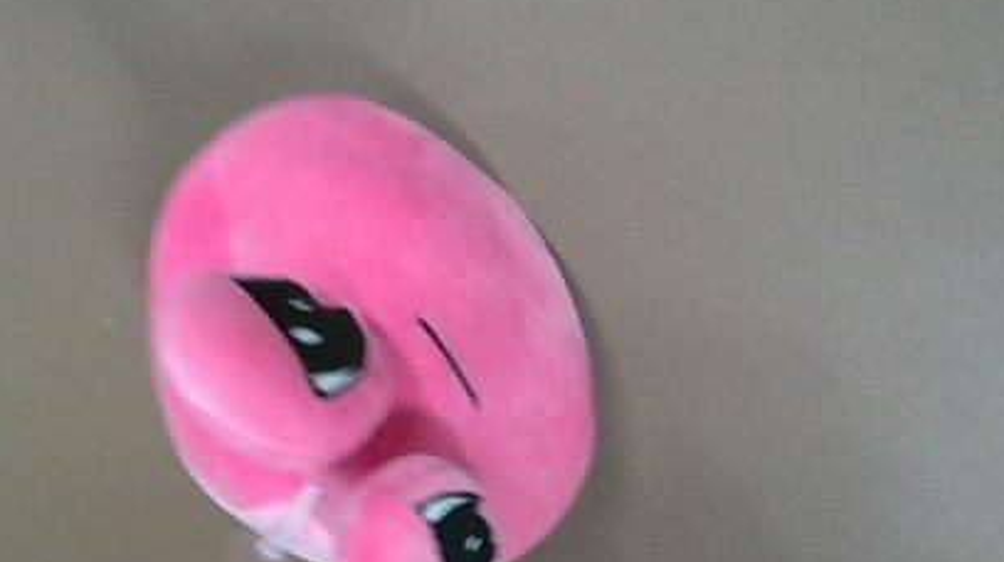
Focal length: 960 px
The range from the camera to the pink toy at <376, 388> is 260mm.
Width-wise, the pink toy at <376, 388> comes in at 190mm.
